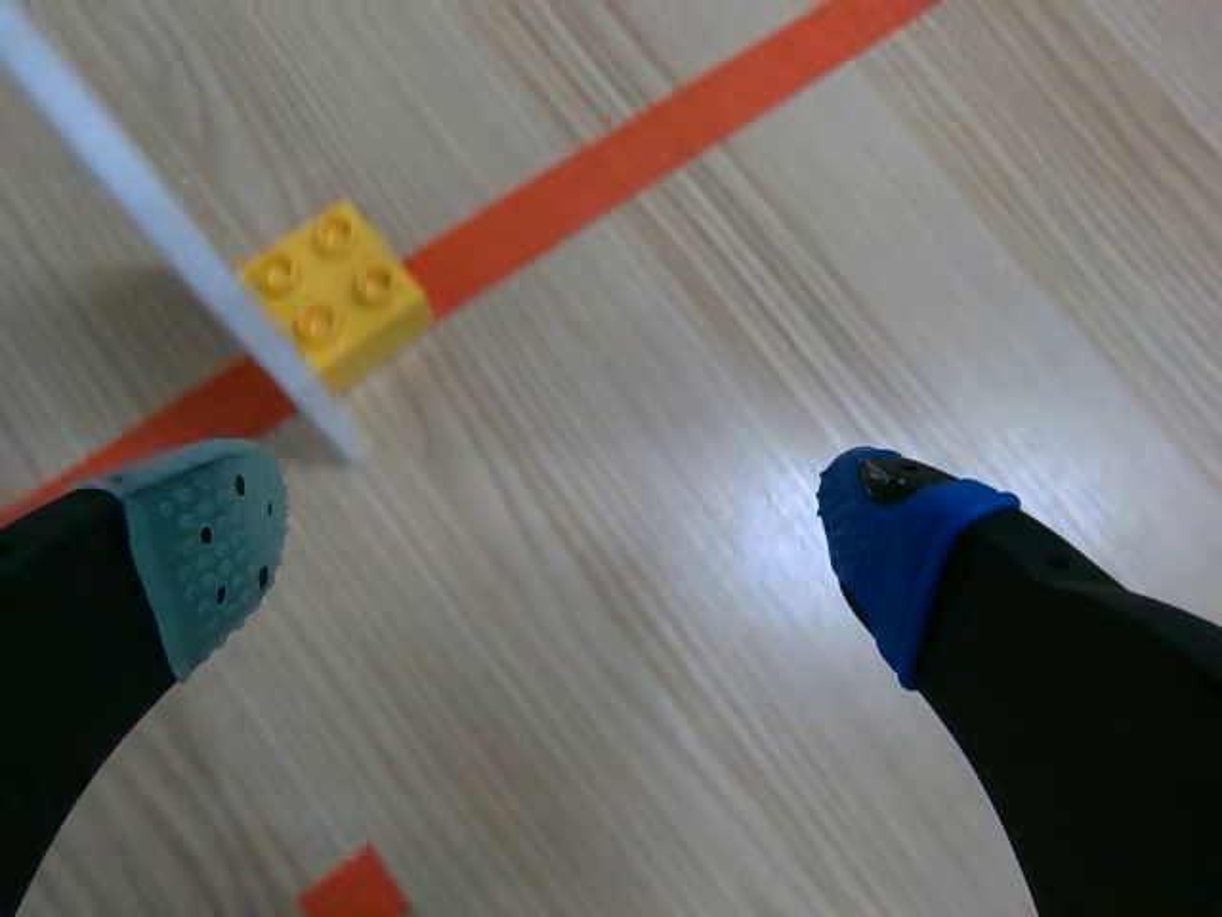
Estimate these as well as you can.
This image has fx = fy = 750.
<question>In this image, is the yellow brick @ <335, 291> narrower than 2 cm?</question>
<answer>no</answer>
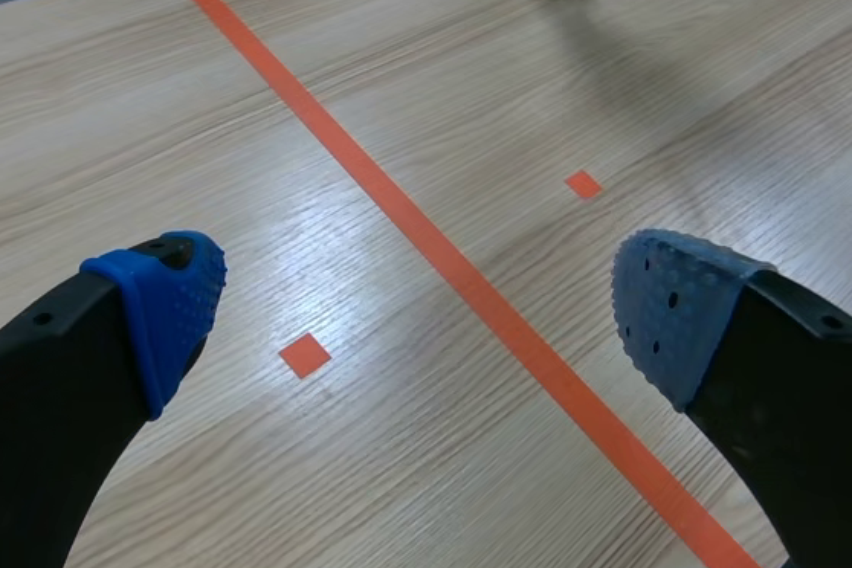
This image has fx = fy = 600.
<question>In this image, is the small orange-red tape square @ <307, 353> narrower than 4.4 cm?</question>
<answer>yes</answer>
